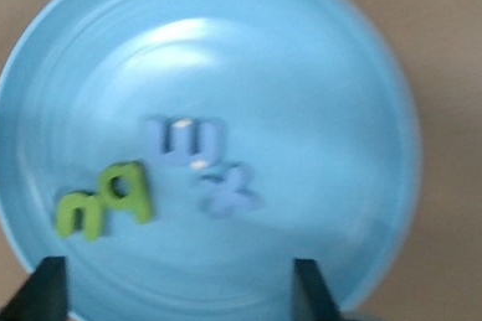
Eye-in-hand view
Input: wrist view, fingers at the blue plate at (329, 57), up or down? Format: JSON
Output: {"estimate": "up"}
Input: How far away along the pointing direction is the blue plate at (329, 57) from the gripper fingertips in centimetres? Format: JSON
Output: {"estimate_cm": 6.7}
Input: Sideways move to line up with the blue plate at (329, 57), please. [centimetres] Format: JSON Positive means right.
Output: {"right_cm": 6.6}
